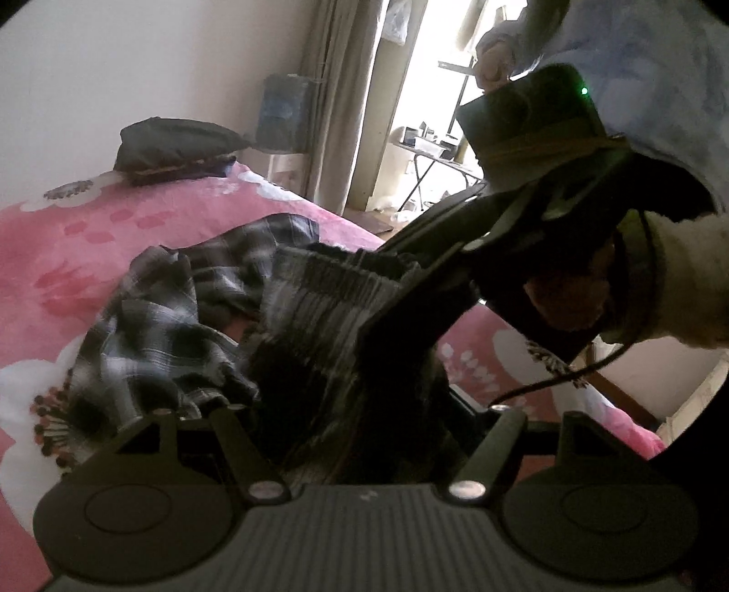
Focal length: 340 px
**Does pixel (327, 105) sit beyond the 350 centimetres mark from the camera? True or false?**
false

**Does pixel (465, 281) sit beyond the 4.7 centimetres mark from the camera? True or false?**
true

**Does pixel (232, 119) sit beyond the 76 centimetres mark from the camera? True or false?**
true

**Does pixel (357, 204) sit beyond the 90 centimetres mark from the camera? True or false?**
true

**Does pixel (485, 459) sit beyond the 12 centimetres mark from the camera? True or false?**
false

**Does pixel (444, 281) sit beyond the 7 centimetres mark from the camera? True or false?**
true

